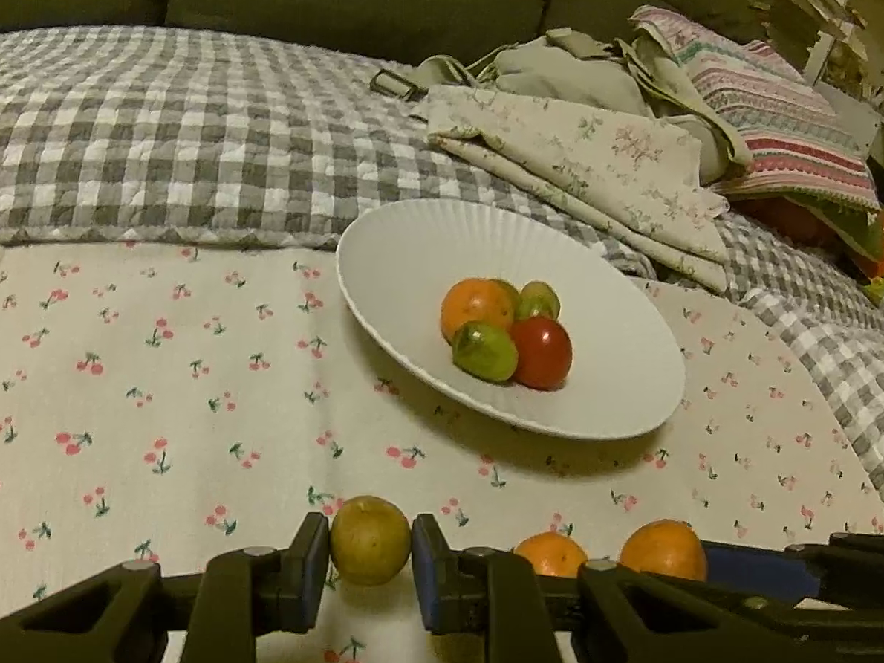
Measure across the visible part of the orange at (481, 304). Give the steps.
Actual span ≈ 3.9 cm
Endpoints: (440, 316), (508, 297)
Apparent span = √((508 − 440)² + (316 − 297)²) = 71 px
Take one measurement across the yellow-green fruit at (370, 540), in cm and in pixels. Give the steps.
Actual span ≈ 2.6 cm
Endpoints: (370, 496), (370, 586)
Apparent span = 586 − 496 = 90 px
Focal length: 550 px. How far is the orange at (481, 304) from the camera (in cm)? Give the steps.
Depth = focal length × actual span ÷ apparent span = 550 × 3.9 ÷ 71 = 30.2 cm
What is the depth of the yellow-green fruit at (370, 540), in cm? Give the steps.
Depth = focal length × actual span ÷ apparent span = 550 × 2.6 ÷ 90 = 15.9 cm
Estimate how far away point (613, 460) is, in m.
0.280
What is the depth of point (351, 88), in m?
0.518
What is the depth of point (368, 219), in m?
0.321
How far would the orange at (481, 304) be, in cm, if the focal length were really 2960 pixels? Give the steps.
Depth = focal length × actual span ÷ apparent span = 2960 × 3.9 ÷ 71 = 162.6 cm
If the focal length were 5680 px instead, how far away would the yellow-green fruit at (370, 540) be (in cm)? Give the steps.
Depth = focal length × actual span ÷ apparent span = 5680 × 2.6 ÷ 90 = 164.1 cm
